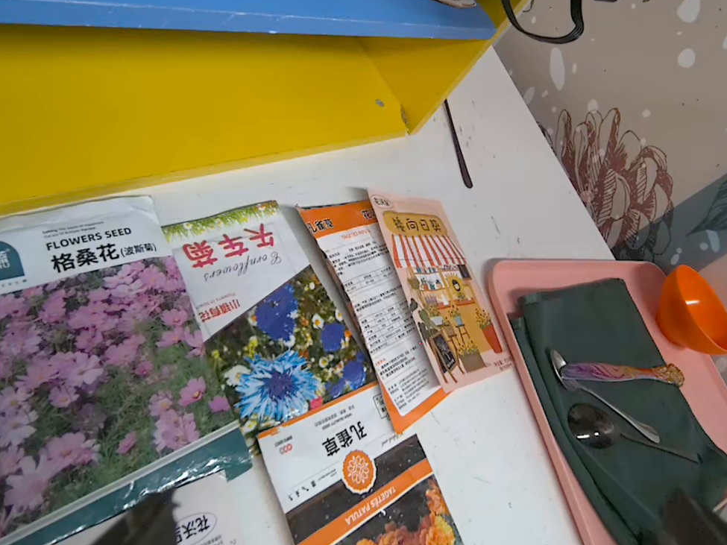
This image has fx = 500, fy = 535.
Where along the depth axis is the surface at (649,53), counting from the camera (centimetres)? 65.3 centimetres
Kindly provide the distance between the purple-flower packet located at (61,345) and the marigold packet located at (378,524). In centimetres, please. 20.5 centimetres
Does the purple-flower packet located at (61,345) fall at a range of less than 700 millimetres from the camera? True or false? True
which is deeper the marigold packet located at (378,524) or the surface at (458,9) The surface at (458,9)
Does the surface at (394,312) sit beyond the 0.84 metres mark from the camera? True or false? False
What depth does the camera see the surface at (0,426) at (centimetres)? 25.8 centimetres
